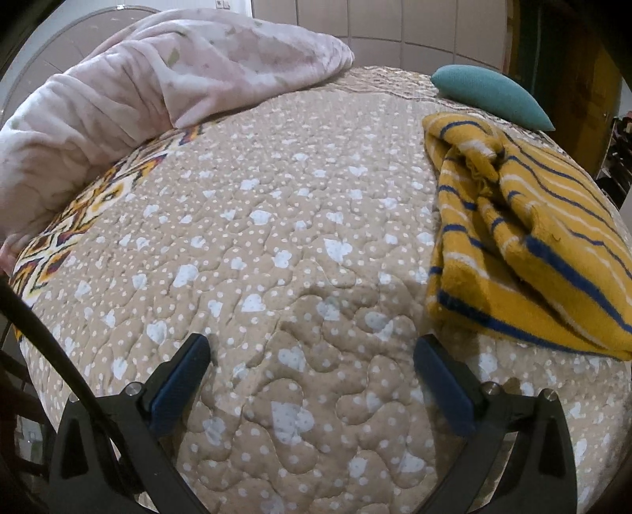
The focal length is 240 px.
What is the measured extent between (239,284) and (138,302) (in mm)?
66

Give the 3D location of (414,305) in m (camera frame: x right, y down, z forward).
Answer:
(0.052, 0.021, 0.114)

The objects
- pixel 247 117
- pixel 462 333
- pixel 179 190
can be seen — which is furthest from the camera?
pixel 247 117

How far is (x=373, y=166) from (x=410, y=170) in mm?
35

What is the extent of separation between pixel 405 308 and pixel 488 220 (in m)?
0.064

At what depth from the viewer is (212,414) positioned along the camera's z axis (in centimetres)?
8.0

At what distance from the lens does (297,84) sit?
47.5 centimetres

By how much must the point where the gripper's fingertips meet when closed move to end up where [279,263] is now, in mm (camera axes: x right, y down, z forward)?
(-18, -36, 3)

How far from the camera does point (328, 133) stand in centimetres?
25.7

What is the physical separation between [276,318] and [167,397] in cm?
6.2

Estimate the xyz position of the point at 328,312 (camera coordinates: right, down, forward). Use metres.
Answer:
(0.008, 0.023, 0.114)

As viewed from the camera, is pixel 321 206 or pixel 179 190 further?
pixel 179 190

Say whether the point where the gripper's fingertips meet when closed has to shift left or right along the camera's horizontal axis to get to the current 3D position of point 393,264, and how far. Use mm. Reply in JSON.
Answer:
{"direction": "right", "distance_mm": 46}

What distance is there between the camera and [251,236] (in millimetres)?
148

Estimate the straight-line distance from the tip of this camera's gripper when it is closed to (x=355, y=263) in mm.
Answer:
43

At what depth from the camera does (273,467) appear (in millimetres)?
66

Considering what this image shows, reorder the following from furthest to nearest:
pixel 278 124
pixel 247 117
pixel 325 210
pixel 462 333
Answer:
pixel 247 117
pixel 278 124
pixel 325 210
pixel 462 333

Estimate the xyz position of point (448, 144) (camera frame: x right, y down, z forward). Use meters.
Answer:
(0.121, -0.107, 0.171)

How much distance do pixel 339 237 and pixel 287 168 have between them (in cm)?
9.7

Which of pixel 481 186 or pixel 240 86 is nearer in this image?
pixel 481 186

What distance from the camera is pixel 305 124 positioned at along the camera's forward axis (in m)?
0.282

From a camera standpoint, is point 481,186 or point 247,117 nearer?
point 481,186

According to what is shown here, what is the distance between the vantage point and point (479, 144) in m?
0.099

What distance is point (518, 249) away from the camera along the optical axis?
6.4cm

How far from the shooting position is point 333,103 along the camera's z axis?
1.202 ft

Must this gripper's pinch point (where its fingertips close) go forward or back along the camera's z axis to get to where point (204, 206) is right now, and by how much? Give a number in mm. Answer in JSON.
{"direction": "forward", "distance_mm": 43}

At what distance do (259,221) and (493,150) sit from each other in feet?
0.502
